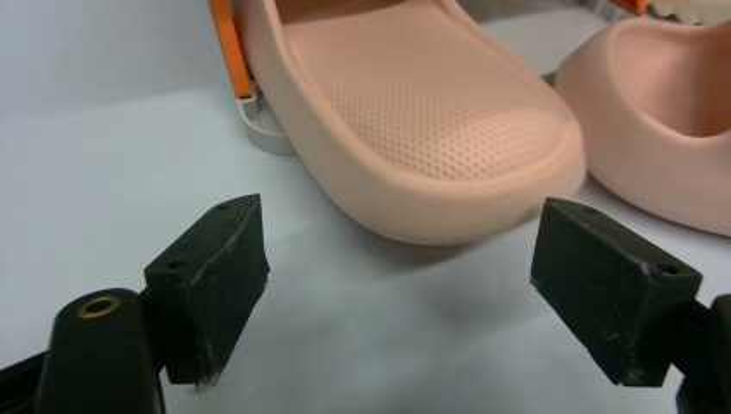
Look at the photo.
the surface at (697, 73) vs the surface at (23, 285) closest = The surface at (23, 285)
range to the surface at (685, 83) = 163 millimeters
greater camera distance (the surface at (631, 88), the surface at (707, 219)) = The surface at (631, 88)
distance from camera to the surface at (273, 363) = 112 millimeters
est. distance the surface at (697, 73) to the surface at (707, 219) = 75 millimeters
the surface at (449, 119) ↔ the surface at (273, 363) distance = 93 millimeters
the surface at (449, 119) observed depth = 121 millimeters
true distance the surface at (631, 88) to the surface at (23, 285) = 242 millimeters
